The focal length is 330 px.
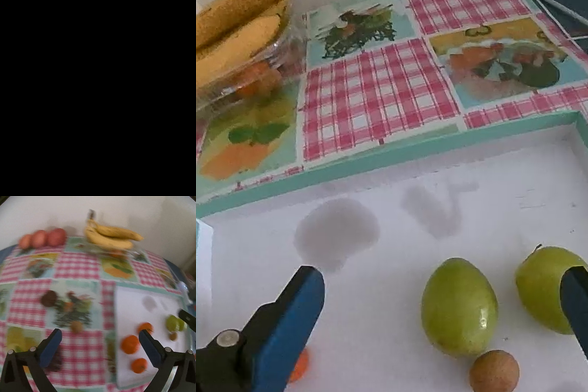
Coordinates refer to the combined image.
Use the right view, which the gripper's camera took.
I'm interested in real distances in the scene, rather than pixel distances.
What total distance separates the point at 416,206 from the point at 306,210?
3.08 inches

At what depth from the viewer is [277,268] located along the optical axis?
0.216m

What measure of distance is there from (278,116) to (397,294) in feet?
0.627

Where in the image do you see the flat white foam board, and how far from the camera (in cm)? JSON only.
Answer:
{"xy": [496, 188], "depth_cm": 20.6}

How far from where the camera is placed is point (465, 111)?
0.769 ft

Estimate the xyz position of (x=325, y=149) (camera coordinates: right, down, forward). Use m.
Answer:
(-0.052, -0.035, 0.249)

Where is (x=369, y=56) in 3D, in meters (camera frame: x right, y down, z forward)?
(-0.025, -0.136, 0.305)

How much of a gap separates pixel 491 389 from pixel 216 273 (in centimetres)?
20.5

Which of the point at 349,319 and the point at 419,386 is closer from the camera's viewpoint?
the point at 419,386

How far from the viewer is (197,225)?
226mm

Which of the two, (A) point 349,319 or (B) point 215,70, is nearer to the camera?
(A) point 349,319

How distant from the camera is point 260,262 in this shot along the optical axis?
220 mm

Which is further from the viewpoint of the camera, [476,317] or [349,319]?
[349,319]

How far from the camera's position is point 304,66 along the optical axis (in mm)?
320

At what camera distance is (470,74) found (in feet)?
0.833

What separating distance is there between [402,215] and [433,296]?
0.067m

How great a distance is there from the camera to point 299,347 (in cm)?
8.8

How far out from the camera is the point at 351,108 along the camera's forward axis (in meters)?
0.263

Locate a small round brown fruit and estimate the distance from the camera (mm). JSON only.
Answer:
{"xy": [494, 374], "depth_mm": 140}
